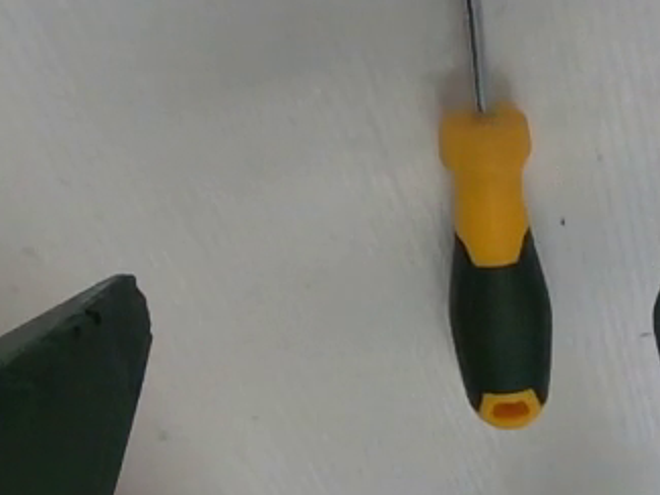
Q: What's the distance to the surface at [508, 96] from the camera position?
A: The depth is 26.0cm.
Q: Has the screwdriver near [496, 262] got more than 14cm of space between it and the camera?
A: yep
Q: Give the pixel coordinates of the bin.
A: I can't spot any bin.
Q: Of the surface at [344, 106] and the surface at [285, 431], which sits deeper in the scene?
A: The surface at [285, 431] is further.
